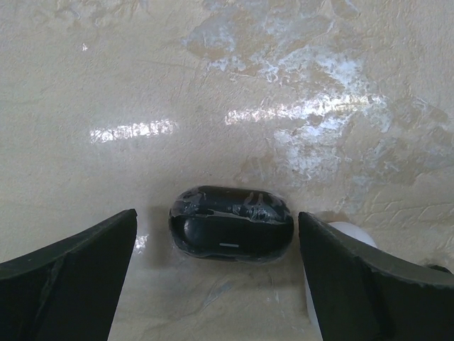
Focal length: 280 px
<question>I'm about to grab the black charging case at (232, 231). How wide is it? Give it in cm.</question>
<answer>3.7 centimetres.</answer>
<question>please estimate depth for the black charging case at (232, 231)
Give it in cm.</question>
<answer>13.9 centimetres.</answer>
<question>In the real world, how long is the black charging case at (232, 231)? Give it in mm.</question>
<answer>64 millimetres.</answer>
